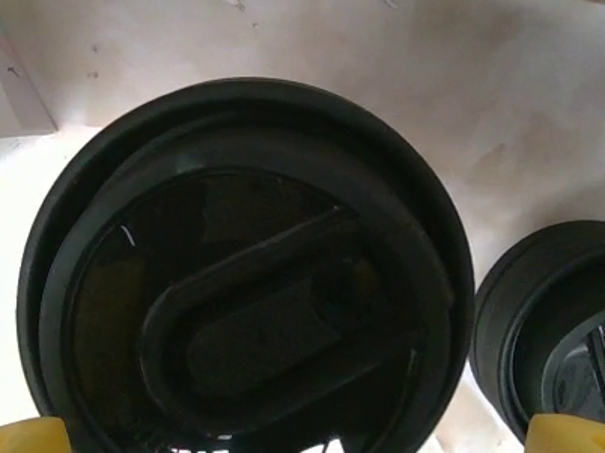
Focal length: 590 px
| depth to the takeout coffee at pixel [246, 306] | 99 millimetres |
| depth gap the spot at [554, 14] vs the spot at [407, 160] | 109 millimetres |
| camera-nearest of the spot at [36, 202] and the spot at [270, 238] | the spot at [270, 238] |
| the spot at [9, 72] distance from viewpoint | 195 millimetres |
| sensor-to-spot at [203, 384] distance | 101 millimetres |
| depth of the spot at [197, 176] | 96 millimetres |
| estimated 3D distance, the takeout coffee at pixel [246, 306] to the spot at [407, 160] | 38 millimetres |
